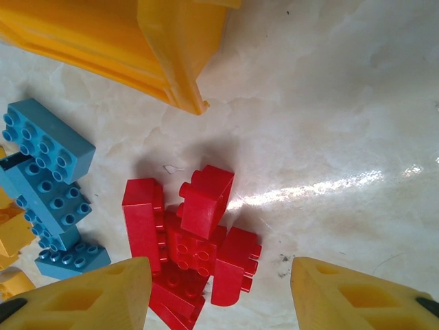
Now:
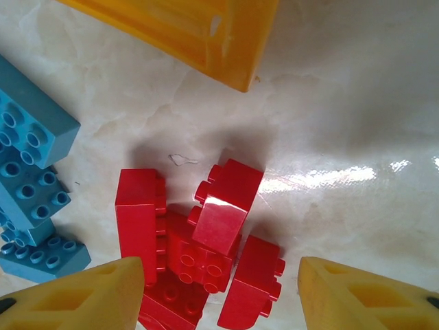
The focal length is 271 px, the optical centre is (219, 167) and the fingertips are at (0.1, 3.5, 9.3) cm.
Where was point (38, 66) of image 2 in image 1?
[63, 106]
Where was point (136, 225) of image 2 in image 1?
[140, 221]
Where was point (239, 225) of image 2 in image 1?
[218, 216]
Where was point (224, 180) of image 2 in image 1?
[203, 181]
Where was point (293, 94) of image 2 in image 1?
[245, 112]
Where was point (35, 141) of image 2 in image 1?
[62, 162]
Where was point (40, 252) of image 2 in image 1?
[69, 255]
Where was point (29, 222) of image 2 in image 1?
[60, 227]
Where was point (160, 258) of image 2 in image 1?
[162, 250]
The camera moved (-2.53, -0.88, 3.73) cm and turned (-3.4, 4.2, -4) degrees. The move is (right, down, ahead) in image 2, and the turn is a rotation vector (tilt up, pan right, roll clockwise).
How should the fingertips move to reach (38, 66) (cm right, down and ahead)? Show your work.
Match in image 1: (63, 106)
Lens distortion: small
Without the rotation = (63, 106) rotated by (3.4, -4.2, 4) degrees = (38, 73)
Shift in y = 73 - 66 = 7 px, too small to triangulate
Estimated depth ~ 14.9 cm
Right of the camera ~ -10.1 cm
Down from the camera ~ -5.7 cm
Offset = (right, down, depth) - fingertips = (-10.1, -5.7, 14.9) - (0.1, 3.5, 9.3) = (-10.2, -9.2, 5.6) cm
Between the fingers? no
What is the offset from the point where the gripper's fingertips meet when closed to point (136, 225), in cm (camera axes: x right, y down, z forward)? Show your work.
Match in image 1: (140, 221)
Lens distortion: small
Without the rotation = (140, 221) rotated by (3.4, -4.2, 4) degrees = (116, 199)
Shift in y = 199 - 225 = -26 px
Pixels from centre = 199 - 167 = 32 px
Depth = (focal length * move down - pixels from centre * move ahead) / shift = (271 * (-0.88) - 32 * 3.73) / (-26) = (-238.48 - 119.36) / (-26) = -357.84 / (-26) = 13.8 cm
Right of the camera = (x - centre x) * depth / focal length = (136 - 219) * 13.8 / 271 = -4.2 cm
Down from the camera = (y - centre y) * depth / focal length = (225 - 167) * 13.8 / 271 = 3.0 cm
Offset = (right, down, depth) - fingertips = (-4.2, 3.0, 13.8) - (0.1, 3.5, 9.3) = (-4.3, -0.5, 4.5) cm
Between the fingers? no
